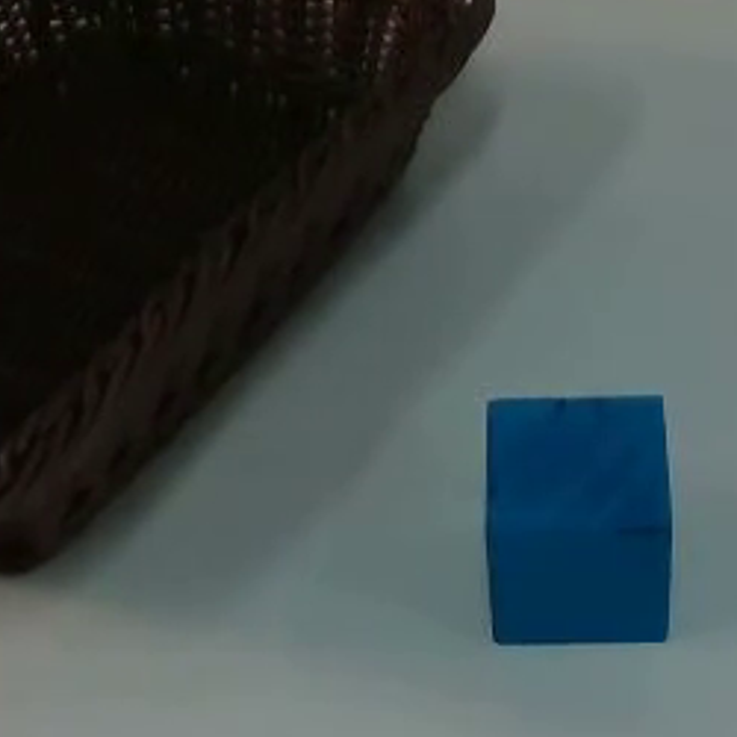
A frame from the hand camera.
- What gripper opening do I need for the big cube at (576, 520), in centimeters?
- ~4.8 cm.
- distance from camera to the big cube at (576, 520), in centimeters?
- ~46.8 cm.
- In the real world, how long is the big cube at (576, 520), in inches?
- ~2.7 in.
